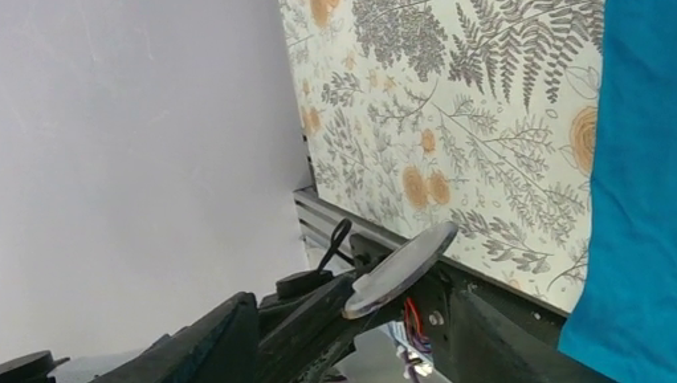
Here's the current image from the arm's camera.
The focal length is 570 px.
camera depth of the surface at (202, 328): 12 cm.
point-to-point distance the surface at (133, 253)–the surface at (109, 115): 18 cm.
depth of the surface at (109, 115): 74 cm.
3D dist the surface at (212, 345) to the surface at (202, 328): 1 cm.
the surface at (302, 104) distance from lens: 71 cm.
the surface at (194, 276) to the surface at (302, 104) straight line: 30 cm.
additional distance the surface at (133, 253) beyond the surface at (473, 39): 40 cm.
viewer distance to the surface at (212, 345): 11 cm.
